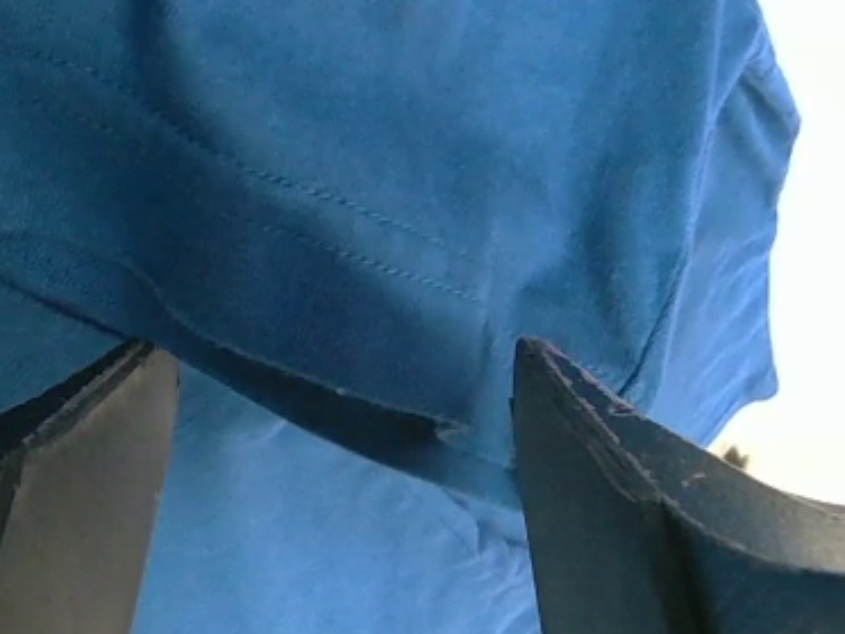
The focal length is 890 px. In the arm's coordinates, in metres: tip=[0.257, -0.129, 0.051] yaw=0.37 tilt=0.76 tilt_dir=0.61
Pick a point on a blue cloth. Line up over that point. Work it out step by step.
Blue cloth: pixel (307, 46)
Where the gripper would land: (297, 312)
Error right in the image ≈ 0.016 m
Error up in the image ≈ 0.041 m
Image right, in the arm's axes = (cos(yaw), sin(yaw)) = (cos(0.37), sin(0.37)) = (0.932, 0.362)
Image up, in the arm's axes = (-sin(yaw), cos(yaw)) = (-0.362, 0.932)
Move = error right × image right + error up × image up = 0.016 × (0.932, 0.362) + 0.041 × (-0.362, 0.932) = (0.000, 0.044) m
Goal = tip + move = (0.257, -0.129) + (0.000, 0.044) = (0.257, -0.085) m
Length of the move = √(0.000² + 0.044²) = 0.044 m
Lined up already (within 0.02 m)? 0.044 ≥ 0.02, so no
